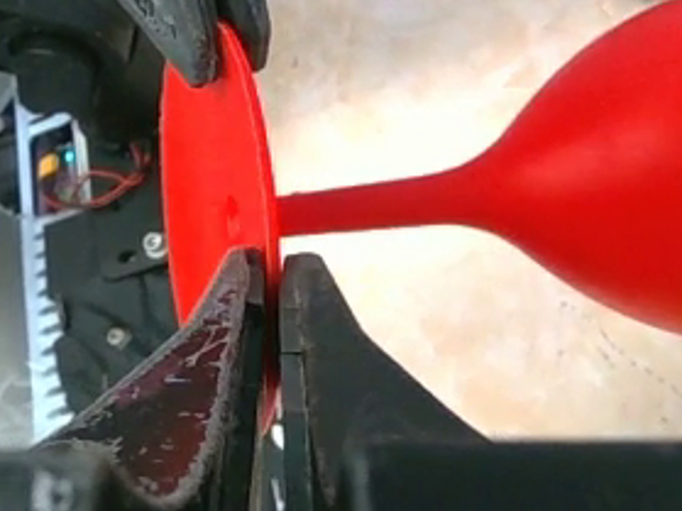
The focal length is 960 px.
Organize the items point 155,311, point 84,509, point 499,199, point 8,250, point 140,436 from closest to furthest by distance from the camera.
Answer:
point 84,509, point 140,436, point 499,199, point 155,311, point 8,250

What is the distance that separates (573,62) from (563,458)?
162 mm

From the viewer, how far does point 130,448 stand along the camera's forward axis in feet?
0.248

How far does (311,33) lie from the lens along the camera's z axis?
51.2 centimetres

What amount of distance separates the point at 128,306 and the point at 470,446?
0.461 metres

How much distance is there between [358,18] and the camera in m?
0.506

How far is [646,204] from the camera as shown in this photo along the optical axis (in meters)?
0.168

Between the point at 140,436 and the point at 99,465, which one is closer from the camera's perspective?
the point at 99,465

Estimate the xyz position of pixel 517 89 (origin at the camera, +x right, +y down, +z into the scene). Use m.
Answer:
(0.086, -0.081, 0.465)

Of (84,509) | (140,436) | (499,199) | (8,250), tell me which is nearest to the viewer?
(84,509)

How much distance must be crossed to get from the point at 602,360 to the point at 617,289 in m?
0.246

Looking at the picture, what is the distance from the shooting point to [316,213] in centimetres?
16.9

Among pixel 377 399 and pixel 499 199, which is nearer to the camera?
pixel 377 399

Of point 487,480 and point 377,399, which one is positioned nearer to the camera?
point 487,480

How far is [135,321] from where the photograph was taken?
47.9cm

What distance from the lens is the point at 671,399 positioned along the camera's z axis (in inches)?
15.78

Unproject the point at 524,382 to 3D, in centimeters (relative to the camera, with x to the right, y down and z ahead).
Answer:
(7.8, 5.3, 42.1)

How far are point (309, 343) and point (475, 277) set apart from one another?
0.344 m

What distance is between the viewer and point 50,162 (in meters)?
0.530

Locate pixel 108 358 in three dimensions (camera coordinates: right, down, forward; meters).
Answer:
(-0.114, 0.050, 0.477)

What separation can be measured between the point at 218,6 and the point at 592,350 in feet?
1.000

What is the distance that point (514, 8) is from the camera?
47.8cm
